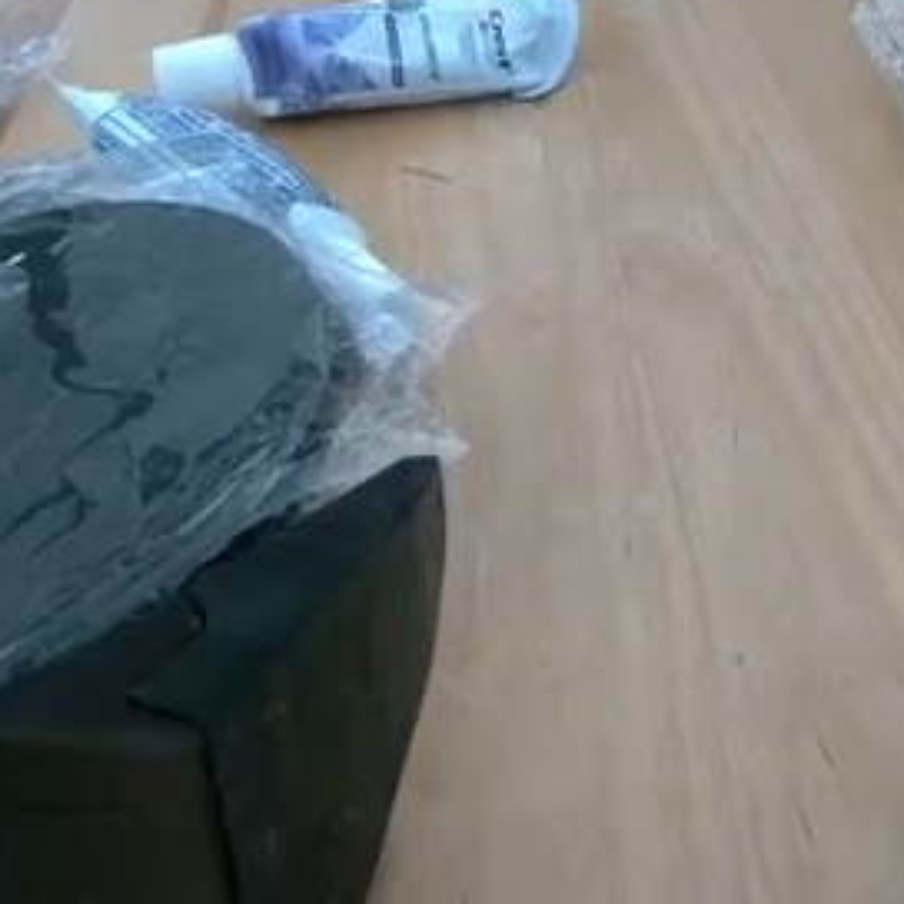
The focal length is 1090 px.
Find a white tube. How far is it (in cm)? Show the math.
Location: (447, 44)
Opposite edges: (153, 67), (581, 36)
Span in the image = √((581 − 153)² + (67 − 36)²) = 429 px
Real span ≈ 9.9 cm
Distance from the camera = focal length × real span ÷ span in the image = 1090 × 9.9 ÷ 429 = 25.2 cm
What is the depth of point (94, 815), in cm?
4.9
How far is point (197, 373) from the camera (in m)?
0.154
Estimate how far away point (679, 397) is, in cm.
18.6
